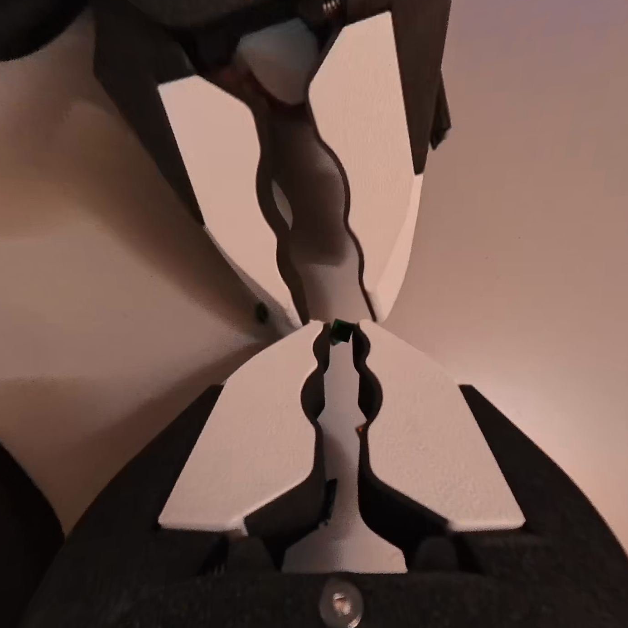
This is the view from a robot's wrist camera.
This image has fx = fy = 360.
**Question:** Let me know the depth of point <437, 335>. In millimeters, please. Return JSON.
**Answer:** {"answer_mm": 184}

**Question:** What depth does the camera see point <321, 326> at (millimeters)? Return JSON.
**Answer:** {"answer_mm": 122}

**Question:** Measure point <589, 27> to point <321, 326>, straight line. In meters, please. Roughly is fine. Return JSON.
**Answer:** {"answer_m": 0.30}

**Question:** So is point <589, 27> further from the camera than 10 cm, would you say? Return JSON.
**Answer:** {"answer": true}

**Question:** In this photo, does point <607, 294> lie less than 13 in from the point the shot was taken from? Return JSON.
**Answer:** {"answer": true}

